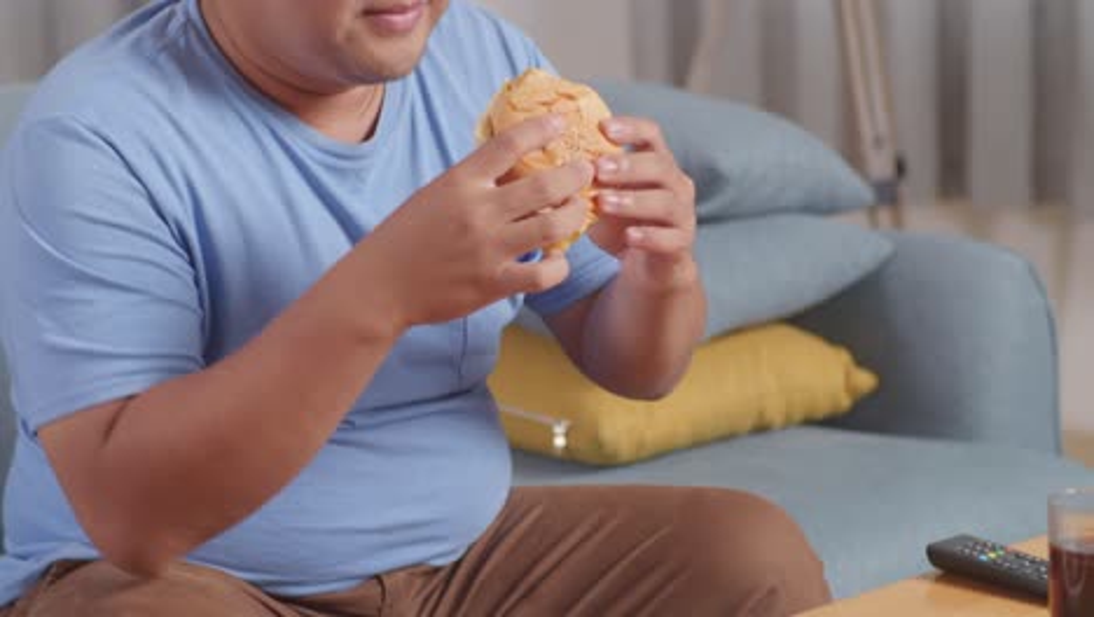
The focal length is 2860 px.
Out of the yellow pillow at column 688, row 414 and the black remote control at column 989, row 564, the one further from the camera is the yellow pillow.
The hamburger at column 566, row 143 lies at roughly 2.1 meters from the camera.
